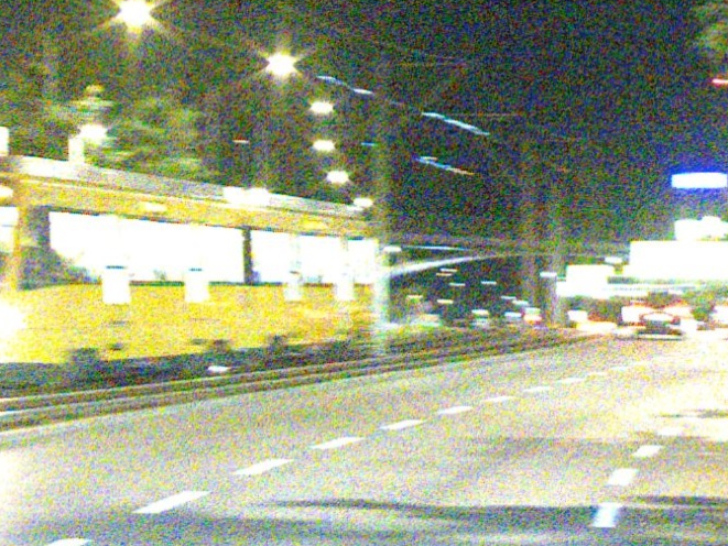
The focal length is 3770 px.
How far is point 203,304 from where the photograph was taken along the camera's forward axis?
227 feet

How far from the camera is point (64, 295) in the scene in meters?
59.5

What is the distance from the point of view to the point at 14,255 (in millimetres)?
60039

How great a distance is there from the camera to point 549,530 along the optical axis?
2623 centimetres

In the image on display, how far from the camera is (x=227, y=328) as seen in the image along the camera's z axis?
7164 centimetres
